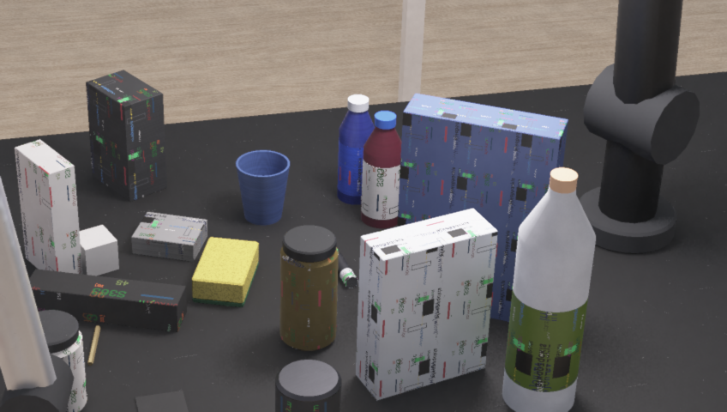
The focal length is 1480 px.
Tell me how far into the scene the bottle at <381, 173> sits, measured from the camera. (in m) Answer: 2.08 m
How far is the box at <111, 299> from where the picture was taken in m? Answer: 1.88 m
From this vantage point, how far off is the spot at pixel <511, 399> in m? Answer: 1.78 m
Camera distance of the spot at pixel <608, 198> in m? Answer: 2.09 m
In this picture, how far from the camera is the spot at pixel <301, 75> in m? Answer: 4.06 m
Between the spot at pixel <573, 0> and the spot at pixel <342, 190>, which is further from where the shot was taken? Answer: the spot at pixel <573, 0>
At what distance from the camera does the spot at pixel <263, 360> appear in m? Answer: 1.85 m
